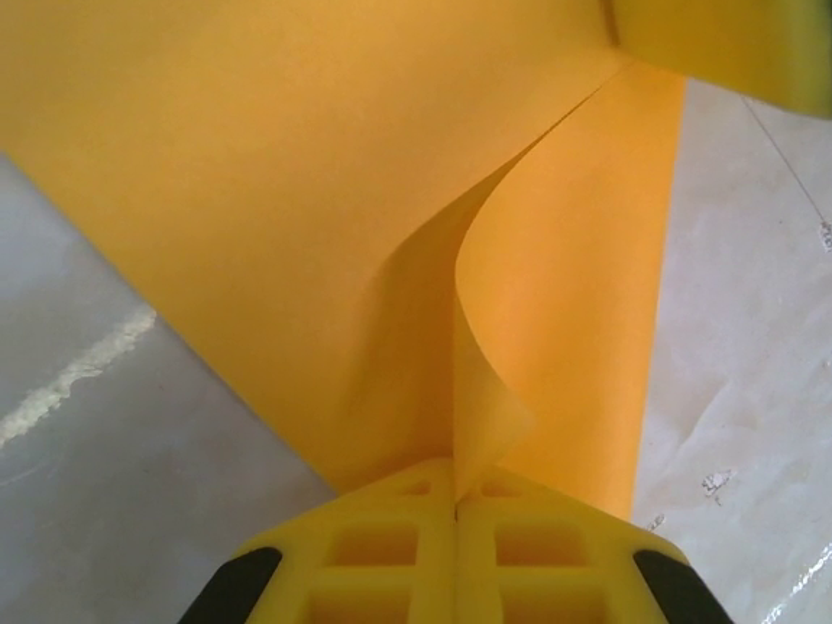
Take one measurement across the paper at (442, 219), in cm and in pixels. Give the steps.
True size ≈ 9.0 cm
Endpoints: (71, 219), (663, 219)
Size in pixels = 663 − 71 = 592 px
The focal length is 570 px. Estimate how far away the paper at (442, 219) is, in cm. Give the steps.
Depth = focal length × true size / size in pixels = 570 × 9.0 / 592 = 8.7 cm
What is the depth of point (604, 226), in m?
0.096
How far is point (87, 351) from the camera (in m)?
0.076
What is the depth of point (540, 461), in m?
0.097
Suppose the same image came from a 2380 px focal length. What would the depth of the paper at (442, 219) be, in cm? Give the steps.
Depth = focal length × true size / size in pixels = 2380 × 9.0 / 592 = 36.2 cm
